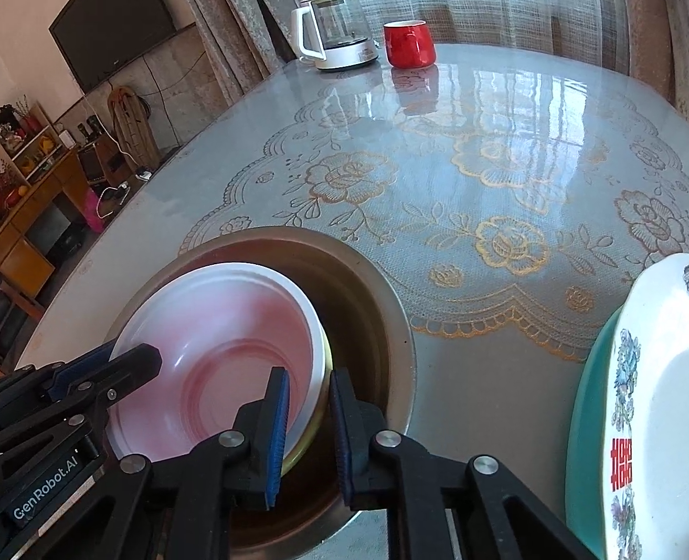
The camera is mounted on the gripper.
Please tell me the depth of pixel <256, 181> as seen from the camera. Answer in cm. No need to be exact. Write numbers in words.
thirty-three centimetres

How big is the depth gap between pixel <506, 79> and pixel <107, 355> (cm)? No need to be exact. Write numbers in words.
twenty-eight centimetres

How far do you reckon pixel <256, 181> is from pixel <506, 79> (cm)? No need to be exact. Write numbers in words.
forty-four centimetres

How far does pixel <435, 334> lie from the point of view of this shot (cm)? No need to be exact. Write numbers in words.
eighteen centimetres

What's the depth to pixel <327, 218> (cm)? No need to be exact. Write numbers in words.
twenty-six centimetres

